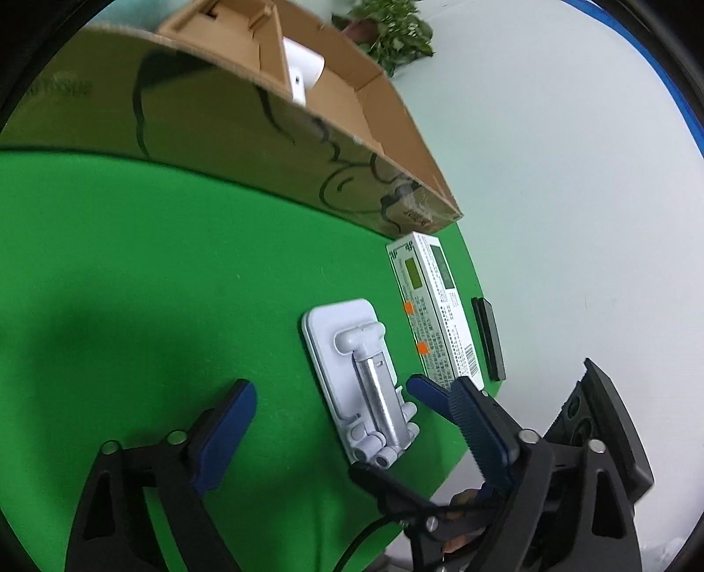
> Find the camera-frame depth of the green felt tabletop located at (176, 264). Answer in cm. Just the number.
10.7
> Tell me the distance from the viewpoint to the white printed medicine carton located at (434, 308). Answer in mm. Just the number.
239
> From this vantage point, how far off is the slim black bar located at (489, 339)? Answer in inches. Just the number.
18.3
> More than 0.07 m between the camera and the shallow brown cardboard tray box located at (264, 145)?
Yep.
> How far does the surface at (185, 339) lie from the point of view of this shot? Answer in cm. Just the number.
10.2
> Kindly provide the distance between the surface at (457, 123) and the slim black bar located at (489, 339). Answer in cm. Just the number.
68.8
